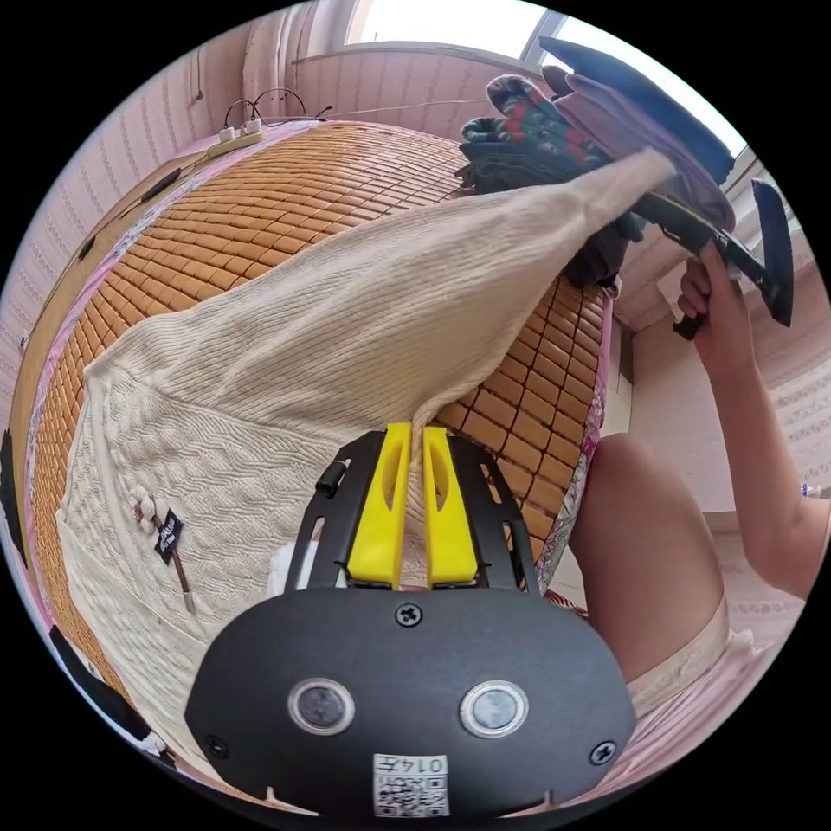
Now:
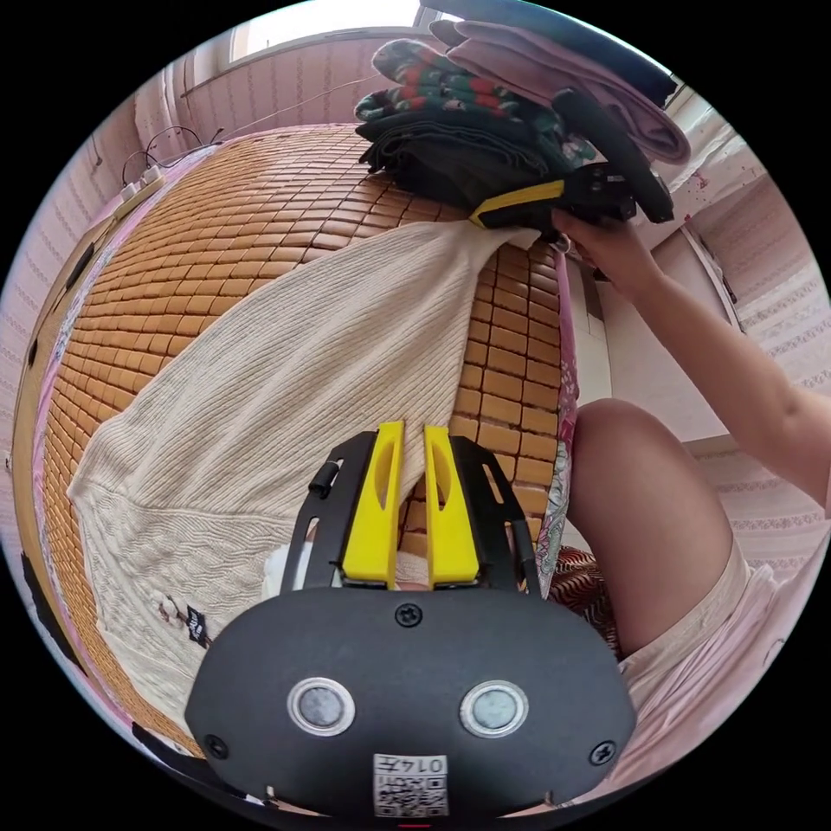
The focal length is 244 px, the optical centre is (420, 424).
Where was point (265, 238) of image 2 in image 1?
[361, 211]
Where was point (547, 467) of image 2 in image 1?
[567, 472]
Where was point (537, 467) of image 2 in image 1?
[559, 467]
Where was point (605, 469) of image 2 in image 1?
[616, 494]
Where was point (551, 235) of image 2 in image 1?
[606, 280]
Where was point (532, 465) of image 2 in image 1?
[556, 465]
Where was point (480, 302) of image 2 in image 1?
[536, 316]
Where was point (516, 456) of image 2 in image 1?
[543, 452]
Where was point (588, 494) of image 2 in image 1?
[595, 516]
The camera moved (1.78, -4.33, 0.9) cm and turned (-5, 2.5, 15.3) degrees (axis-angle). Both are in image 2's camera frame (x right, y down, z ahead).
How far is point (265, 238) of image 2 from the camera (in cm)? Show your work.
Match in image 1: (361, 211)
Lens distortion: too large to triangulate
Depth: about 18.3 cm
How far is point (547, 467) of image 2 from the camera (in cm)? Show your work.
Match in image 1: (567, 472)
Lens distortion: too large to triangulate
Depth: about 17.9 cm
